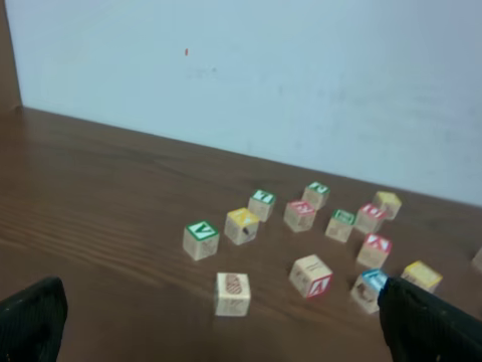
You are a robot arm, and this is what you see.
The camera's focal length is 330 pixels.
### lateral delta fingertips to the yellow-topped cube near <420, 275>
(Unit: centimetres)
I'd say 22.7 centimetres to the right.

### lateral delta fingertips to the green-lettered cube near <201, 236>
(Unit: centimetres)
I'd say 2.1 centimetres to the left.

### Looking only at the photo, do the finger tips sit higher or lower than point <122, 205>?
The finger tips are lower in the photo.

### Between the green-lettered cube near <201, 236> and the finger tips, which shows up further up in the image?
The green-lettered cube near <201, 236> is further up in the image.

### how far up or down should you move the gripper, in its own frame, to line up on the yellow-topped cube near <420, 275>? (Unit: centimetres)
It's 18.4 centimetres down in the gripper's frame.

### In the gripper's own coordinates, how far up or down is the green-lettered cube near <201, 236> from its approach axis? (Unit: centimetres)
Go 14.6 centimetres down.

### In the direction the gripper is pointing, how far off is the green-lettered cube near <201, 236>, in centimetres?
Looks like 23.3 centimetres.

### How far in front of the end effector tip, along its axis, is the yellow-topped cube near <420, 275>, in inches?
About 8.4 inches along the axis.

